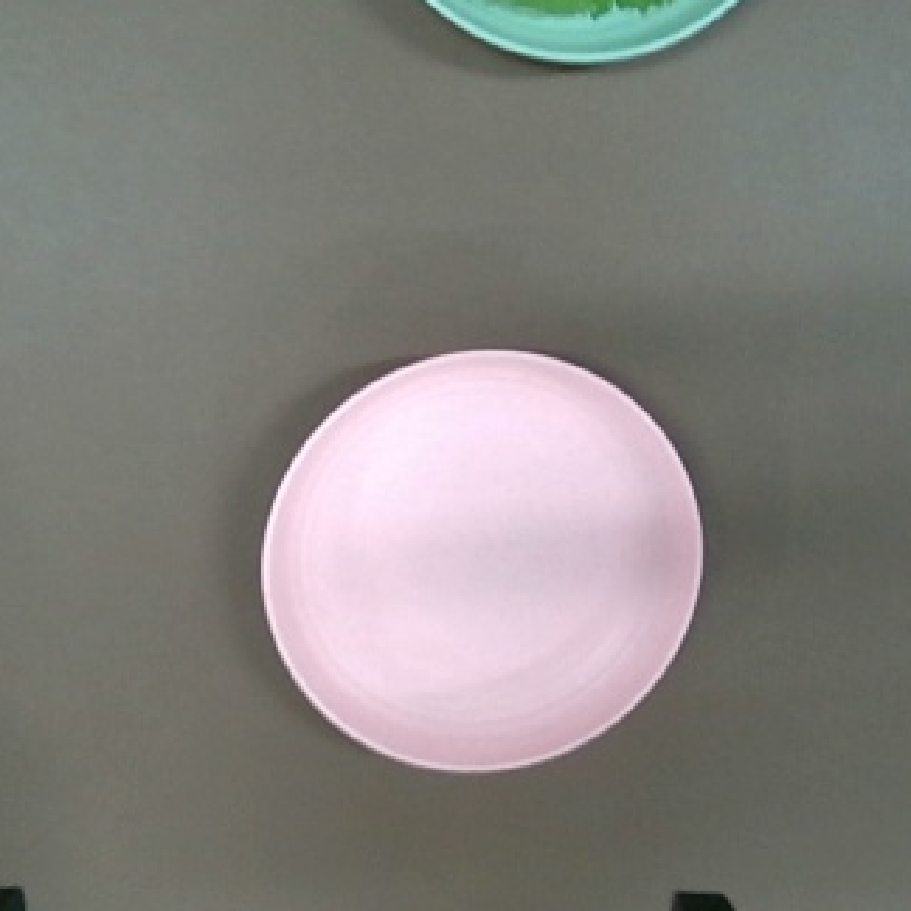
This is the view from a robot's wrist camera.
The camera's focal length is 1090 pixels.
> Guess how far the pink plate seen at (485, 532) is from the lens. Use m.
About 0.503 m.
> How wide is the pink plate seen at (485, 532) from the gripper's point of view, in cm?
About 19.8 cm.
